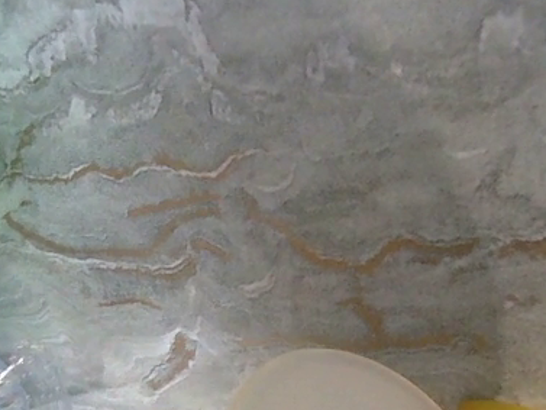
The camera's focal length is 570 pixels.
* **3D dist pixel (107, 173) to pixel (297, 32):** 1.9 in
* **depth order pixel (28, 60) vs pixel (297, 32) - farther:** pixel (28, 60)
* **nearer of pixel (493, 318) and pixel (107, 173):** pixel (493, 318)
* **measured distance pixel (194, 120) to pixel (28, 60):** 1.5 in
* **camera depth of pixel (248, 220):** 3.7 in
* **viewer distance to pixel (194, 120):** 3.6 in
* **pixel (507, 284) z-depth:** 3.0 in
